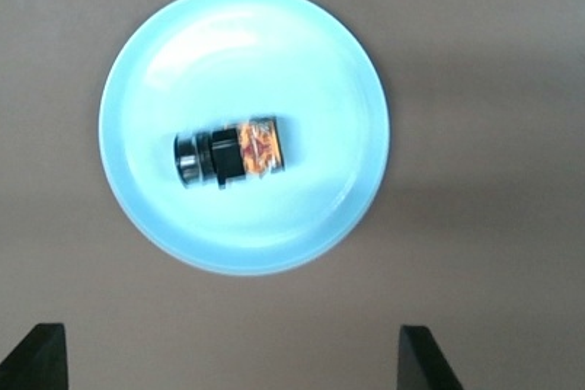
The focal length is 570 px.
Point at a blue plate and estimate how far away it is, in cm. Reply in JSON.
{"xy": [229, 56], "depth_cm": 36.4}
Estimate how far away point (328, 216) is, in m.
0.374
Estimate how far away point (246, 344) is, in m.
0.401
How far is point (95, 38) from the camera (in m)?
0.374
